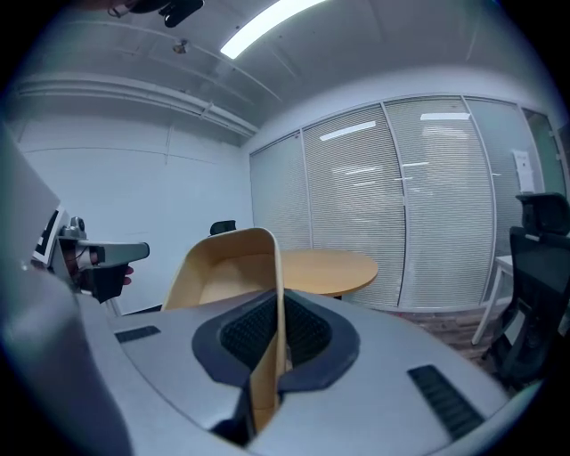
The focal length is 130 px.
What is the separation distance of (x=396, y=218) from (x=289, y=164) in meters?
1.524

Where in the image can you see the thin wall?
(280, 322)

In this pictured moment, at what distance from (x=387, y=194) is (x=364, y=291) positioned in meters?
1.122

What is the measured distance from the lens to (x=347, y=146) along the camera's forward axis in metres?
1.352

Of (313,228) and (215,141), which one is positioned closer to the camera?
(313,228)

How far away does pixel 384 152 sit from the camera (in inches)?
44.64

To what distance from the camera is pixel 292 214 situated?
1870 mm

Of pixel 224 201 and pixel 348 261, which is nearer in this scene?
pixel 348 261

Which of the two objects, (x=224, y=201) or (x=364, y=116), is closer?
(x=364, y=116)

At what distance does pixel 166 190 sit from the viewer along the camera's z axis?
4.750 feet

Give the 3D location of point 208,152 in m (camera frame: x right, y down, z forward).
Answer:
(-1.302, -1.236, 1.950)

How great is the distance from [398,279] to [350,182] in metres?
1.198

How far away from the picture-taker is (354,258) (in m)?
1.046

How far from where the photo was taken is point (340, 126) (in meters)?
1.360

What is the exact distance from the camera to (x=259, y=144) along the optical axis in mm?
2144

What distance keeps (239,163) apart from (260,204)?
0.996 m

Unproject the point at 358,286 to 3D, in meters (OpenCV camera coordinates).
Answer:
(0.371, 0.310, 0.601)

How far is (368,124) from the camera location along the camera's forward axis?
1173 millimetres
